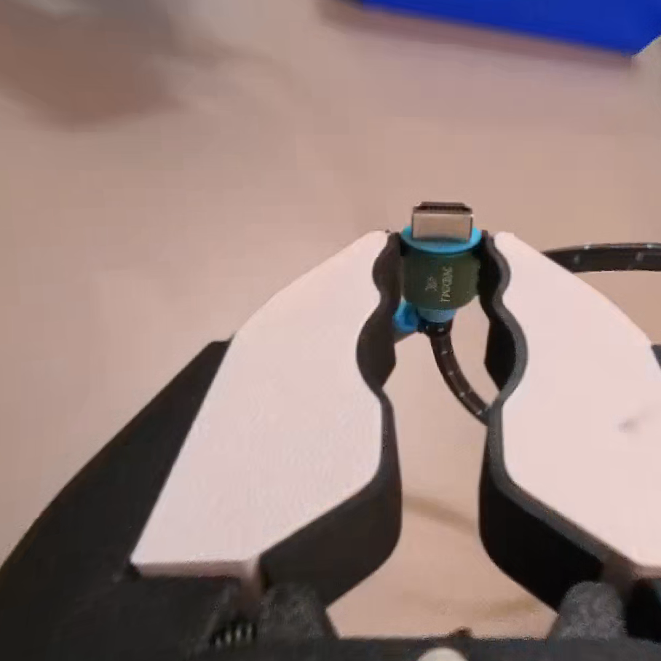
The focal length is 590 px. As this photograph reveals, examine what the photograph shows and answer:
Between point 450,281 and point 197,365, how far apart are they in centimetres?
6.2

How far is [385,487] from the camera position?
0.075m

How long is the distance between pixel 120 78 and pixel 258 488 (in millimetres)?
281

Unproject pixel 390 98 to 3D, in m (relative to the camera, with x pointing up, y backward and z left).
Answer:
(0.144, -0.350, -0.040)

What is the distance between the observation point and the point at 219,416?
87 millimetres

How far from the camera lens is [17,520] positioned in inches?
9.05

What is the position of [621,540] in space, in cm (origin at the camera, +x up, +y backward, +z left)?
(-2.3, -6.3, -3.3)

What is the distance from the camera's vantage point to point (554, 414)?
78mm

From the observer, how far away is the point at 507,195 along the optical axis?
0.352 meters

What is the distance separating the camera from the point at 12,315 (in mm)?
252

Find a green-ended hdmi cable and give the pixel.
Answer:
[439, 279]

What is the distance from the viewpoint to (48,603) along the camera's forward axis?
2.72 inches

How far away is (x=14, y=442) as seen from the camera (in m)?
0.237
